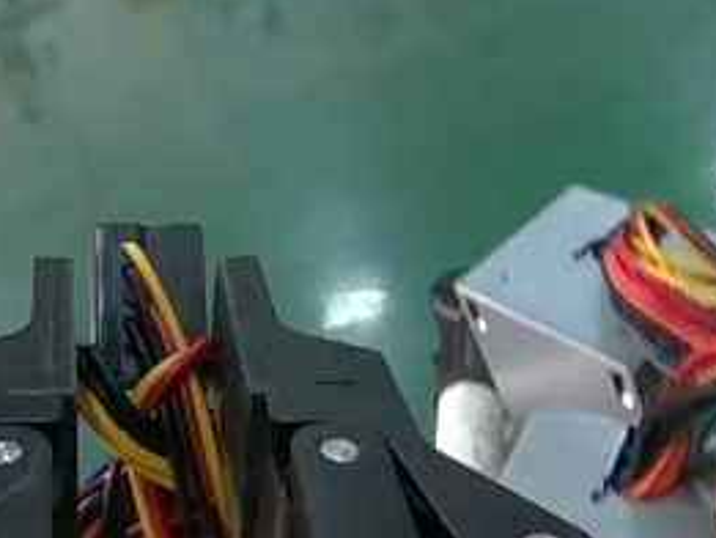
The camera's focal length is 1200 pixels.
**Question:** farther from camera: the spot at pixel (662, 476) or the spot at pixel (37, 174)?
**Answer:** the spot at pixel (37, 174)

**Question:** farther from camera: the spot at pixel (700, 404) or the spot at pixel (368, 133)?
**Answer:** the spot at pixel (368, 133)

**Question:** farther from camera: the spot at pixel (700, 174) or the spot at pixel (248, 207)?
**Answer:** the spot at pixel (248, 207)

**Question:** distance camera the spot at pixel (17, 297)
Use metres.
**Answer:** around 2.99 m

**Question:** The spot at pixel (700, 174) from the spot at pixel (37, 174), distance in metres?
**Answer:** around 2.00 m

**Question:** Work out how far the spot at pixel (368, 133) is from the spot at pixel (17, 297). Use metres.
**Answer:** around 0.98 m

**Question:** Can you estimate how far the spot at pixel (662, 476) is from the spot at pixel (700, 404) in metres?
**Answer:** around 0.03 m

